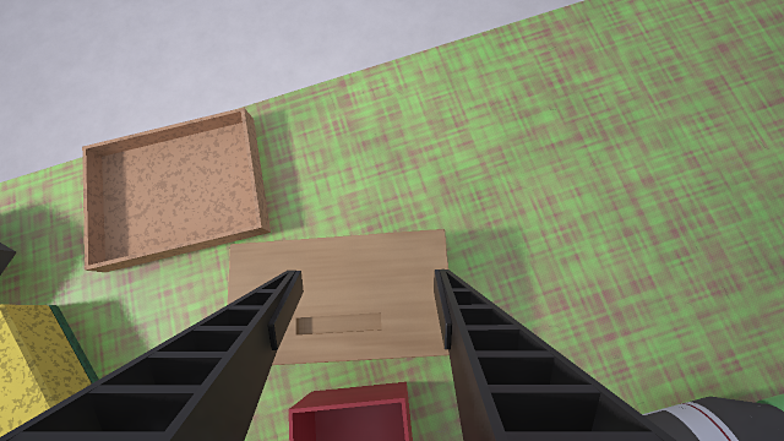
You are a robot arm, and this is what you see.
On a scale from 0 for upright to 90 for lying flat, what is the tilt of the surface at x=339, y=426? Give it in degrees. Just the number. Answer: 90
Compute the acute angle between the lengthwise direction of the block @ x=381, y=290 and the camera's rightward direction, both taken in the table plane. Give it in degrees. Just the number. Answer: 3
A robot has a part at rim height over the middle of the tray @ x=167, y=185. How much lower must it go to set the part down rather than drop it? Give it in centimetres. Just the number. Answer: 1.4
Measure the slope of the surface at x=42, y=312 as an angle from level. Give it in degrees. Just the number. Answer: 89
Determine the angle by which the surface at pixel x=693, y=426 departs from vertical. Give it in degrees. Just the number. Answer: 37
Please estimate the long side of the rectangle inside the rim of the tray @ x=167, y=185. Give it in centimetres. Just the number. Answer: 12.0
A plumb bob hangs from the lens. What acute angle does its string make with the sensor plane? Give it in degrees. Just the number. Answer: 76
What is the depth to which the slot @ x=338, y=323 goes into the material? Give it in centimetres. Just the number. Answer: 0.5
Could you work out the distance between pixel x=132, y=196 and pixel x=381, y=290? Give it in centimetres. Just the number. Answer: 20.9
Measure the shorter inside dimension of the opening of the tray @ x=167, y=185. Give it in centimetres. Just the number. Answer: 9.0
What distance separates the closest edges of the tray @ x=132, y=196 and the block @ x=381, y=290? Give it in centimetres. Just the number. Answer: 1.0
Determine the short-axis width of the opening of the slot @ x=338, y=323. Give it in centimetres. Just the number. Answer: 1.0
